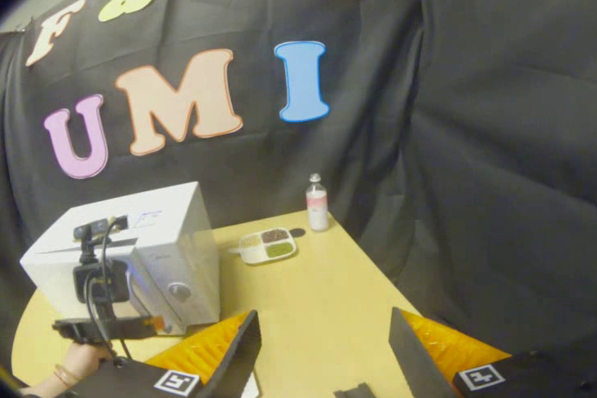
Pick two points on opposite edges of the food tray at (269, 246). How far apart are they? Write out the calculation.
Physical size: about 15.9 cm
Edge pixels: (239, 253), (292, 240)
Apparent size = sqrt((292 - 239)^2 + (253 - 240)^2) = 55 px
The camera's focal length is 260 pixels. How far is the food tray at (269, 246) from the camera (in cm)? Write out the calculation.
Distance = focal length * physical size / apparent size = 260 * 15.9 / 55 = 75.2 cm
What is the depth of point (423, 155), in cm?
83.0
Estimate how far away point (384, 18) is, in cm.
62.5
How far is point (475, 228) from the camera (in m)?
0.665
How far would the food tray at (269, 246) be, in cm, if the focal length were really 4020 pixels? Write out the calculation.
Distance = focal length * physical size / apparent size = 4020 * 15.9 / 55 = 1162.1 cm
